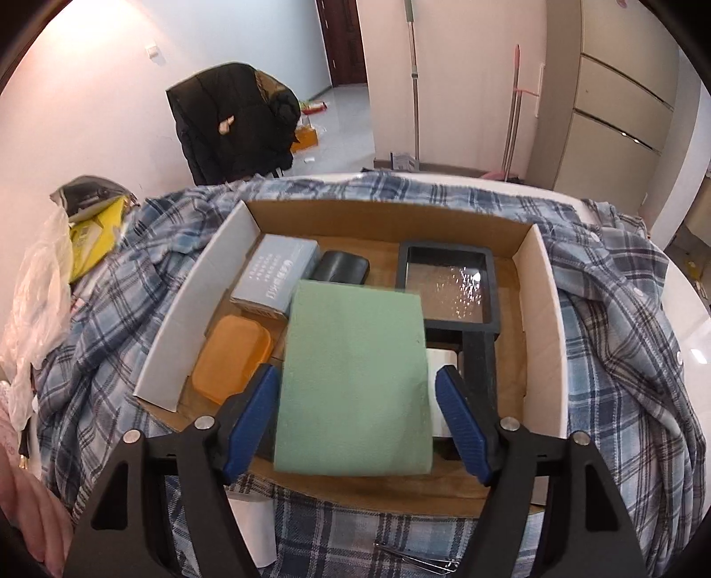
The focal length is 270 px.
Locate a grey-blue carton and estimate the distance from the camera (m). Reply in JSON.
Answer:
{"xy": [278, 271], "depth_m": 0.188}

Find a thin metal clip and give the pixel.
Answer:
(418, 563)

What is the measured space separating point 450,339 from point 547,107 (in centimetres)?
143.2

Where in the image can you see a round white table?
(693, 338)

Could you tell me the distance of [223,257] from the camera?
0.658 feet

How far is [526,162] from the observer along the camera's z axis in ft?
3.93

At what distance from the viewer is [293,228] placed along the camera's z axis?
8.91 inches

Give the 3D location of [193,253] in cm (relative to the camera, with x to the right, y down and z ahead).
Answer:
(-16.8, -4.5, 24.7)

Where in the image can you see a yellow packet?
[89,240]

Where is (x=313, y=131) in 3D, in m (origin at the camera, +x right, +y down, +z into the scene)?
(-0.315, -1.291, 1.840)

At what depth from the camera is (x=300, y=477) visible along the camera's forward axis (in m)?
0.11

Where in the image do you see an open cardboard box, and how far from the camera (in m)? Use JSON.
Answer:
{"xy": [387, 218], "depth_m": 0.196}

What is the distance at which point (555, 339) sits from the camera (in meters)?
0.12

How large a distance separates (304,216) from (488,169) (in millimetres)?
1550

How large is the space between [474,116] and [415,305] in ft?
4.87

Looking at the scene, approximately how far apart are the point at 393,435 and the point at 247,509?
86mm

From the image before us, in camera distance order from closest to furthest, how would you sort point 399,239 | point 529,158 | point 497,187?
point 399,239 → point 497,187 → point 529,158

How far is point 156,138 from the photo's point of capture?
1.18 m

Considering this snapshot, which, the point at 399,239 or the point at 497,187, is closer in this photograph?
the point at 399,239

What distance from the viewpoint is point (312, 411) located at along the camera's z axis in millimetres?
109

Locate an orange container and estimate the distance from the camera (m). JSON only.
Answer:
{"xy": [233, 356], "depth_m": 0.157}

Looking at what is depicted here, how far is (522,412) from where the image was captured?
5.22 inches

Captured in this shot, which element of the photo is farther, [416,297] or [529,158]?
[529,158]
